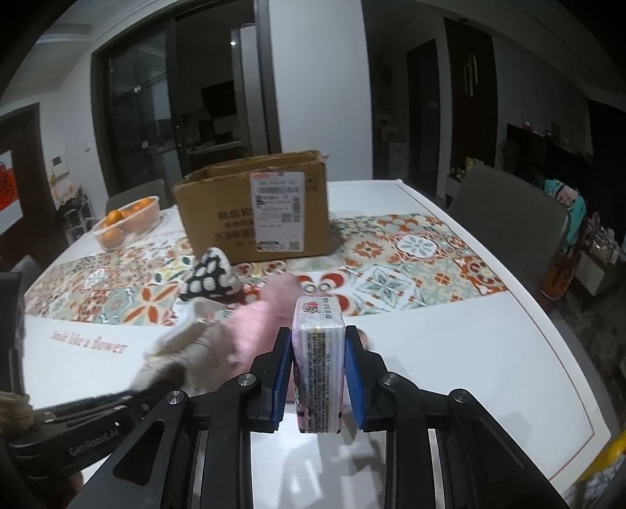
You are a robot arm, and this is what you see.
nearer the camera, point (241, 383) or point (458, 237) - Point (241, 383)
nearer the camera, point (222, 276) or point (404, 143) - Point (222, 276)
nearer the camera, point (248, 217) or point (454, 165) - Point (248, 217)
lens-to-point (134, 237) distance - 548 mm
